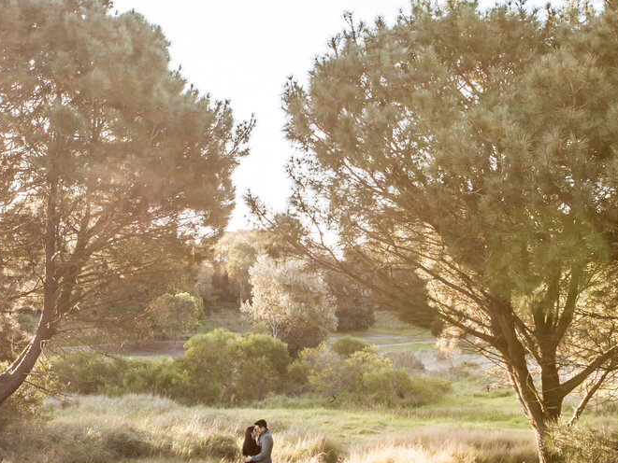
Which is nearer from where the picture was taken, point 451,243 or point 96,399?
point 451,243

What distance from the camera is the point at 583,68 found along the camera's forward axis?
8016 mm

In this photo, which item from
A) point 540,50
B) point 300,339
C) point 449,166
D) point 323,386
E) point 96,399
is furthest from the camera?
point 300,339

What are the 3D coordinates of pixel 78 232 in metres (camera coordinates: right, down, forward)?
(-4.51, 0.01, 12.75)

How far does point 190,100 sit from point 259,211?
3.45 metres

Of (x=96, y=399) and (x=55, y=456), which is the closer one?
(x=55, y=456)

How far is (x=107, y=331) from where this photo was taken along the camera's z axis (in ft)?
44.9

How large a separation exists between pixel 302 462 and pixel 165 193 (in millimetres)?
6791

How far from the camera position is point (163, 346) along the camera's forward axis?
45882 mm

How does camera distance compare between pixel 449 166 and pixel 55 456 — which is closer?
pixel 449 166

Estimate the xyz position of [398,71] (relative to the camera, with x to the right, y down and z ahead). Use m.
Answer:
(1.27, -2.32, 9.58)

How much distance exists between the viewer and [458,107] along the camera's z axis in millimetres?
8901

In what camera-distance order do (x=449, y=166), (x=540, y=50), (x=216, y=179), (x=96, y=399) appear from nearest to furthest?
(x=449, y=166)
(x=540, y=50)
(x=216, y=179)
(x=96, y=399)

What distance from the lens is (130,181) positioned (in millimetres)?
12353

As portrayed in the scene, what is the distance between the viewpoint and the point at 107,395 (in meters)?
30.1

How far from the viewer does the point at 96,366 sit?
31.0m

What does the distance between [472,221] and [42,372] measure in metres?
11.7

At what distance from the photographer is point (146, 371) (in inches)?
1240

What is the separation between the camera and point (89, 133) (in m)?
11.9

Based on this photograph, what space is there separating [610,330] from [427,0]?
5604mm

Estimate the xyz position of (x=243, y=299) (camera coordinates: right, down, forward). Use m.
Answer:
(-5.91, 5.80, 59.26)

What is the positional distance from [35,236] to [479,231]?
336 inches

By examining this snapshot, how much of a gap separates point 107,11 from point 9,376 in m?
7.65
